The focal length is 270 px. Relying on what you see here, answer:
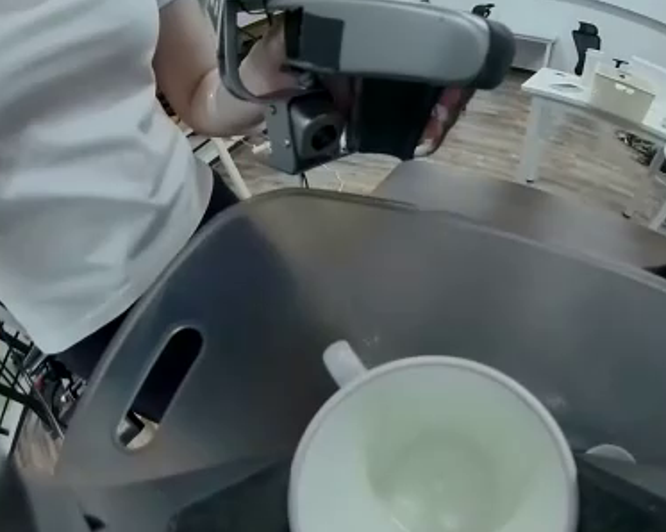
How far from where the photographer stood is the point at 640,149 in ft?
5.022

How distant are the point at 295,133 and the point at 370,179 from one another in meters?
1.876

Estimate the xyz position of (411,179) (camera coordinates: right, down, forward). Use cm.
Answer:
(15.8, -19.1, 56.9)

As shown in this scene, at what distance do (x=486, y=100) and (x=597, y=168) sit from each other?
5.535 feet

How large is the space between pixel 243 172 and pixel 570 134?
3.122 meters

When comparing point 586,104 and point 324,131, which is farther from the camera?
point 586,104

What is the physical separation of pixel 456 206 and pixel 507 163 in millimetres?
1869

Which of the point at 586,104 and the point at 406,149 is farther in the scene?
the point at 586,104

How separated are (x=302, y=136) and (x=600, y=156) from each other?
2.878 metres

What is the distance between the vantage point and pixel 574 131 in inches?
76.61

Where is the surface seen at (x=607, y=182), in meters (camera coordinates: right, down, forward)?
(2.001, -0.798, 1.388)

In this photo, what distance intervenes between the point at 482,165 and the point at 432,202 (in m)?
1.792

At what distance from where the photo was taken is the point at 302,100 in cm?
15.2

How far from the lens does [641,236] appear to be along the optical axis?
28.9cm

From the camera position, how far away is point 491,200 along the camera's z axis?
0.453 meters

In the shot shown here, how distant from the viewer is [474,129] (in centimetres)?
228.4

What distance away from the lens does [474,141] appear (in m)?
2.125

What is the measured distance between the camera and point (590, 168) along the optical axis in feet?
5.042

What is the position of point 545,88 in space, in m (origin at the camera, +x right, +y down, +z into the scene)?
(0.818, -0.842, 0.865)

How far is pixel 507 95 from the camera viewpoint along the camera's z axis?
274.5 cm
